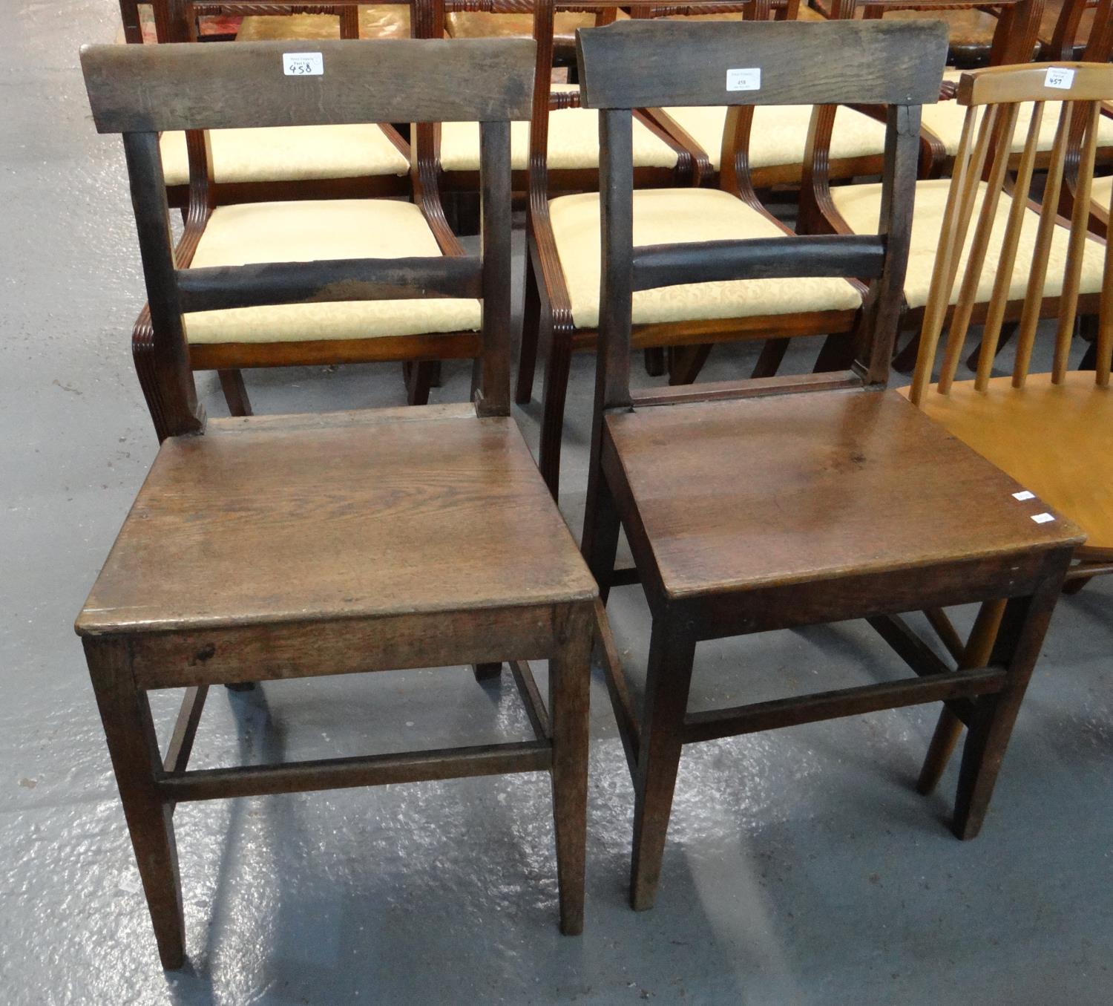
[request] I need to know which of the upholstered chair seat cushion seen at x=676, y=229 and the chair leg seen at x=571, y=762 is farther from the camera.
[A] the upholstered chair seat cushion
[B] the chair leg
[reply] A
[request] longest dimension the upholstered chair seat cushion seen at x=676, y=229
[A] 0.85 m
[B] 0.43 m
[reply] B
[request] The dark horizontal back rail seen at x=309, y=99: how long?
[A] 0.10 m
[B] 0.04 m
[C] 0.21 m
[D] 0.45 m
[reply] D
[request] Is the chair leg seen at x=571, y=762 more than 0.02 m in width?
[A] No
[B] Yes
[reply] B
